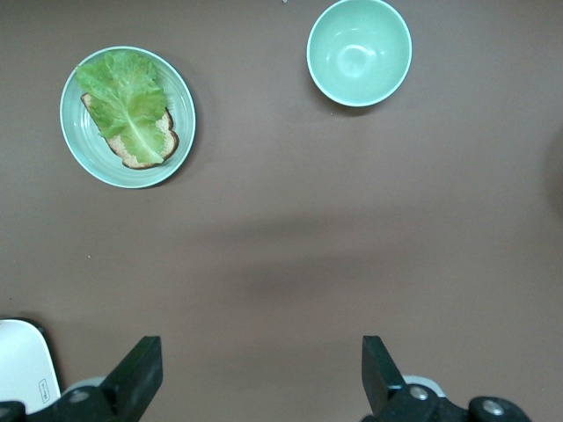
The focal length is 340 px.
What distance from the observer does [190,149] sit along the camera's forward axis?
51.8cm

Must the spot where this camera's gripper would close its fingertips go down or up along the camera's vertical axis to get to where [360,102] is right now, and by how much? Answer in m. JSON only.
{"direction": "up", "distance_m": 0.215}

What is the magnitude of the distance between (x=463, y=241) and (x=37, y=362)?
2.356 ft

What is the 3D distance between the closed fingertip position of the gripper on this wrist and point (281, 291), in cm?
38.7

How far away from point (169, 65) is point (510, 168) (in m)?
0.516

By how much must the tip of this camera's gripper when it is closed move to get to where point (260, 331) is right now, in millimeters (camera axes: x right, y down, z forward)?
(-28, 129, 395)

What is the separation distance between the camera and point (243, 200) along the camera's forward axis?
52.7 centimetres

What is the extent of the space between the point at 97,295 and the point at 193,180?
257 mm

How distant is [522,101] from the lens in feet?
1.593

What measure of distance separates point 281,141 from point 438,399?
0.443m

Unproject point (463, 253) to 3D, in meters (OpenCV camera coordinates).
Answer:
(0.277, 0.060, 0.525)

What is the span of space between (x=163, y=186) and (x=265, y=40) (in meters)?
0.266

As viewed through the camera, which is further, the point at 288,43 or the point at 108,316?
the point at 108,316

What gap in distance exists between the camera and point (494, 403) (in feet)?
0.313

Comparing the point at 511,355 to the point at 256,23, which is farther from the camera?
the point at 511,355

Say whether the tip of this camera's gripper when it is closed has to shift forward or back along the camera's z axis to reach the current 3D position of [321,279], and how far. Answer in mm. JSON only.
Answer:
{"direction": "forward", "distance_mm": 377}

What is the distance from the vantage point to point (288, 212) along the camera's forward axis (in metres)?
0.526

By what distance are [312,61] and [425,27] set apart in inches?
6.78

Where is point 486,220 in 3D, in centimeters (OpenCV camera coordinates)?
(30.8, 0.8, 51.5)

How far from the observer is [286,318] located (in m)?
0.554

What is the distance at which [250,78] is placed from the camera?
0.497 meters

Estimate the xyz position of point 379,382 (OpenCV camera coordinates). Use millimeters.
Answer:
(34, 60, 120)

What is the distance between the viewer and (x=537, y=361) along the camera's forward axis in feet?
1.797

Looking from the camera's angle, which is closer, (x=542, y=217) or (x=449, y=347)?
(x=542, y=217)

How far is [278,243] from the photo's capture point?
0.535 metres
